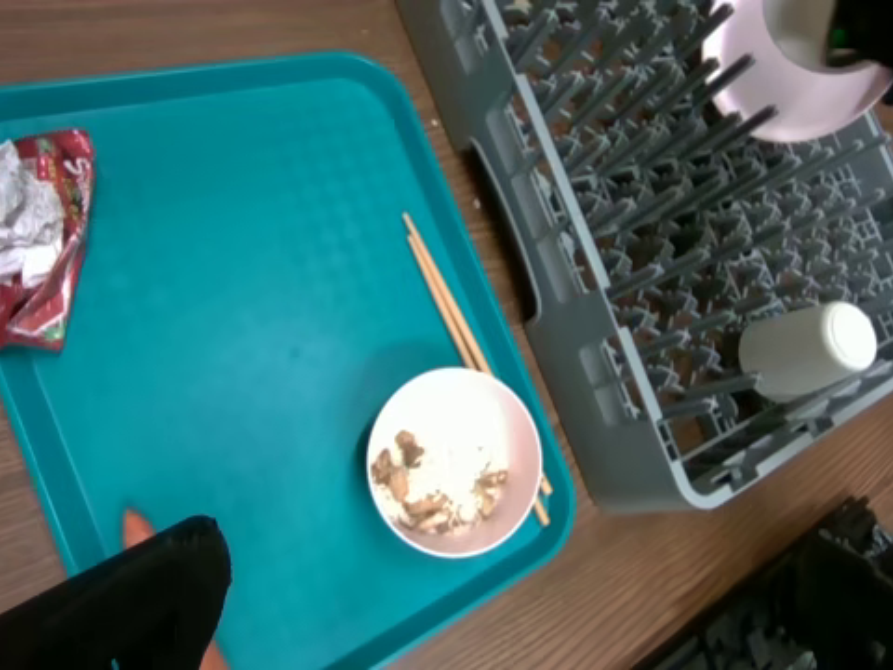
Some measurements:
How far laterally do the gripper fingers have to travel to be aligned with the bowl at 453,406 (centimetres)? Tell me briefly.
Answer:
Probably 4 centimeters left.
How much more must the gripper move forward for its fingers to be level with the bowl at 453,406 (centimetres)? Tell me briefly.
Answer:
29 centimeters ahead.
